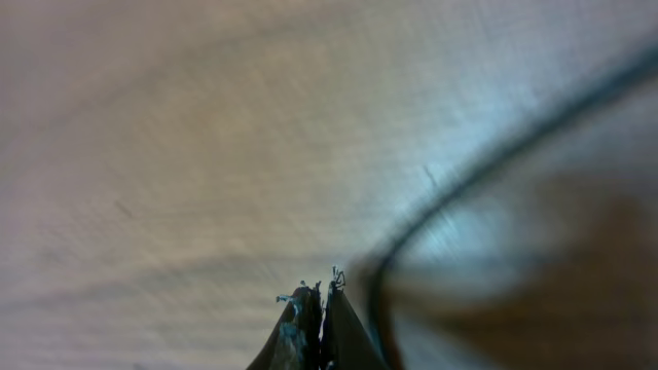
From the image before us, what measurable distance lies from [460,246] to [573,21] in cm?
6.9

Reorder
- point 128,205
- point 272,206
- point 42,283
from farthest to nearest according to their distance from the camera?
point 42,283
point 128,205
point 272,206

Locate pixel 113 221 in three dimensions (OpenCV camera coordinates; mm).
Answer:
(-122, 22, 190)

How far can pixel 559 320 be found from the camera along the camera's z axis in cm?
8.7

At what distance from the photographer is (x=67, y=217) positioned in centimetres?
21.6

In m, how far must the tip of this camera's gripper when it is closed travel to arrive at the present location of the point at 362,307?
0.025

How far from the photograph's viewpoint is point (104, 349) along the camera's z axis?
0.188 metres

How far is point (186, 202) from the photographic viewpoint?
6.31 inches

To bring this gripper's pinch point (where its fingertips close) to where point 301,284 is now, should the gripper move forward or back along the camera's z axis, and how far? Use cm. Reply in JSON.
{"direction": "forward", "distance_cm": 3.2}

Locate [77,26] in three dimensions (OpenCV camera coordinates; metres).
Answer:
(-0.168, -0.106, 0.223)

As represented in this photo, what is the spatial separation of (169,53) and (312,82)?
9.3 cm

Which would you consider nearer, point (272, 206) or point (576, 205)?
point (576, 205)

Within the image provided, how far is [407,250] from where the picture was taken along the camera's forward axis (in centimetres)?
10.8

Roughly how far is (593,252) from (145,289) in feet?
0.620

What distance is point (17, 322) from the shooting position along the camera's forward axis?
0.242 m

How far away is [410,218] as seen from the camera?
4.25 inches

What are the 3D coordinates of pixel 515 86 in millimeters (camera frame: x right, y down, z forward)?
(55, -28, 95)

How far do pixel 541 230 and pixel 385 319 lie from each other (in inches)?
2.15

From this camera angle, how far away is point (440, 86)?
0.346 feet

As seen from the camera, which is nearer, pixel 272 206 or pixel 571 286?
pixel 571 286

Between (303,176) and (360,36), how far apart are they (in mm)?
55

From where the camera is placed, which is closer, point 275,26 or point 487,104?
point 487,104

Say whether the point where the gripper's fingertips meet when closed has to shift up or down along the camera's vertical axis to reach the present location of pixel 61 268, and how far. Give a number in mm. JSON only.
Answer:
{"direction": "down", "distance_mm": 21}

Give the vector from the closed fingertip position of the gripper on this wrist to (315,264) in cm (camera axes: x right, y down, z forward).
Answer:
(-0.4, -0.4, 3.0)

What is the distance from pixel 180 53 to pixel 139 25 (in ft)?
0.145

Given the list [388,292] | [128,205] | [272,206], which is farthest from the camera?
[128,205]

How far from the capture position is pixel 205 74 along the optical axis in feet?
0.521
